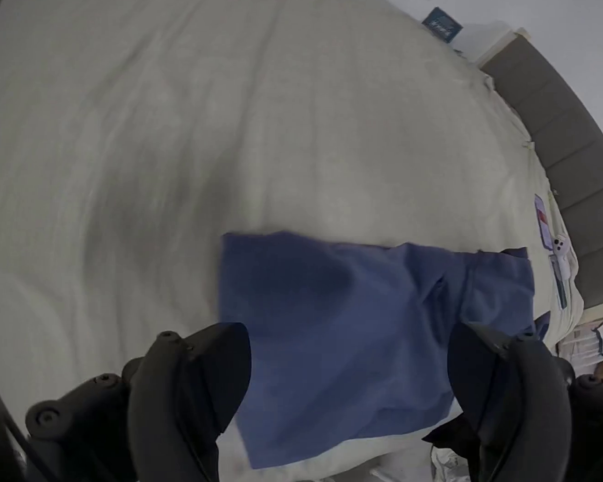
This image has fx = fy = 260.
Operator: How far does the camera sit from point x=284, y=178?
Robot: 22 cm.
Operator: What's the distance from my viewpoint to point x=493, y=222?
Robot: 36 cm.
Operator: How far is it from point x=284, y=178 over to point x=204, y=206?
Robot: 7 cm.
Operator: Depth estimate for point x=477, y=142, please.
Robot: 44 cm.
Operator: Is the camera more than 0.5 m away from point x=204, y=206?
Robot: No.
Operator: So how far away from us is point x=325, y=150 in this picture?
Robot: 25 cm.
